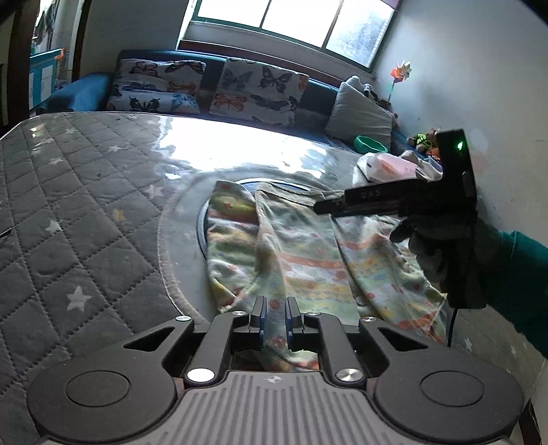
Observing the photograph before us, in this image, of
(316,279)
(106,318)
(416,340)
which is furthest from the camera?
(316,279)

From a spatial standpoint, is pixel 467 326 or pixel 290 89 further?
pixel 290 89

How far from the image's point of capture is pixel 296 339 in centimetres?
9.7

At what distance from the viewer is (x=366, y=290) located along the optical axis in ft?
0.837

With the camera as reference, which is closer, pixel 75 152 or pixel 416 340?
pixel 416 340

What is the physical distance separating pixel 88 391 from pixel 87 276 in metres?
0.174

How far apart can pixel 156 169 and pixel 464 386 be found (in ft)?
1.231

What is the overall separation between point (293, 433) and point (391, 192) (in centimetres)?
22.6

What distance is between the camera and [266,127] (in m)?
1.588

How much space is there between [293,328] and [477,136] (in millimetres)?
2156

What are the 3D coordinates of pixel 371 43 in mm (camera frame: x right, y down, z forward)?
(1126, -2335, 2177)

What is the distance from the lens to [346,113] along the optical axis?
178.8 cm

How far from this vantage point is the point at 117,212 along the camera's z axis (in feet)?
0.784

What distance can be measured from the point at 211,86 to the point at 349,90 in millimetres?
1083

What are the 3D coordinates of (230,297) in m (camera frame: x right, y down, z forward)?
(-0.037, 0.046, 0.203)

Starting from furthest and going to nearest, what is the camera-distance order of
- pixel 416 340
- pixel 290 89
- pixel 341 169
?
1. pixel 290 89
2. pixel 341 169
3. pixel 416 340

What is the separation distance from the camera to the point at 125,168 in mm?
296

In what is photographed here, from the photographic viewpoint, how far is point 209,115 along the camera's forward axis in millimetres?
1463

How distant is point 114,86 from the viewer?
3.802ft

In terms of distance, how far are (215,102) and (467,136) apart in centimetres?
191.6

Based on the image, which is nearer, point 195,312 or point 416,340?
point 416,340

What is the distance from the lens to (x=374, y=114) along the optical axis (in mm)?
1847

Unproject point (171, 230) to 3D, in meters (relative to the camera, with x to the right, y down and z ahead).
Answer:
(-0.108, -0.011, 0.249)
